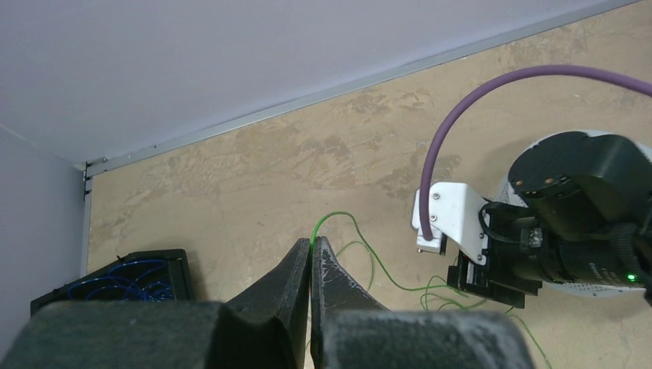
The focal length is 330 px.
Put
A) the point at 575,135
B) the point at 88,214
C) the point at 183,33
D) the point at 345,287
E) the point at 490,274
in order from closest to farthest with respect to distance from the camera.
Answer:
the point at 345,287 < the point at 575,135 < the point at 490,274 < the point at 183,33 < the point at 88,214

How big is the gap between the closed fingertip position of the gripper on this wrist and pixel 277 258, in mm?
342

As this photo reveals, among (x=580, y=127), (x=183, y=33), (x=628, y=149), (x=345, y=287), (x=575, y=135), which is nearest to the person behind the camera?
(x=345, y=287)

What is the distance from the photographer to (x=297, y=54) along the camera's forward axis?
1.759 feet

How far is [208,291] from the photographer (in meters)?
0.467

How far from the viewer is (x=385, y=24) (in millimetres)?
532

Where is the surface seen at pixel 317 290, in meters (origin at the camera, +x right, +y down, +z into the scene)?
(-0.003, 0.027, 0.086)

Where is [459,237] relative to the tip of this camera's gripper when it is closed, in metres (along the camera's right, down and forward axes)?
(0.113, 0.016, 0.123)

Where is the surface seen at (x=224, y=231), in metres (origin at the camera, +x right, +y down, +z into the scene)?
(-0.162, 0.067, 0.504)

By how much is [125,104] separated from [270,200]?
28.2 centimetres

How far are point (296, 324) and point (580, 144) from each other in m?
0.222

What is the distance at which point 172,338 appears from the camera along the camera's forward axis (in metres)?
0.031

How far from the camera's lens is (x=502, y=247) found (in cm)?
29.0

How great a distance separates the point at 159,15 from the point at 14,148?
32.4 centimetres

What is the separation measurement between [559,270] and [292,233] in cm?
33.0

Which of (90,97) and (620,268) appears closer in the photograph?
(620,268)

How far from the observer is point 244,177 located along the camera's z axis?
0.540m

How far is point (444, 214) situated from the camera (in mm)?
280

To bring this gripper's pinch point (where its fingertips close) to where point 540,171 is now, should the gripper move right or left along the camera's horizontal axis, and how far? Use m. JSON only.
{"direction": "right", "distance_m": 0.147}

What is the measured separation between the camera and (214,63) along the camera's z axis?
50.9cm

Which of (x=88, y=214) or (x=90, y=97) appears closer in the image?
(x=90, y=97)

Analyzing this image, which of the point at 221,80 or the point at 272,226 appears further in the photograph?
the point at 221,80

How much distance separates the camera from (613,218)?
0.662 ft

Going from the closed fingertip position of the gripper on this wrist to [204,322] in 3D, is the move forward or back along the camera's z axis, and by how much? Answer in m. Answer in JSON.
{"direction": "back", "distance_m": 0.116}

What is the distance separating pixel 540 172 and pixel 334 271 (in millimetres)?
183

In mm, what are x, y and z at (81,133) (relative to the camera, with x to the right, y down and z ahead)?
(-423, -92, 553)

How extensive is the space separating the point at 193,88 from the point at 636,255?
0.570 meters
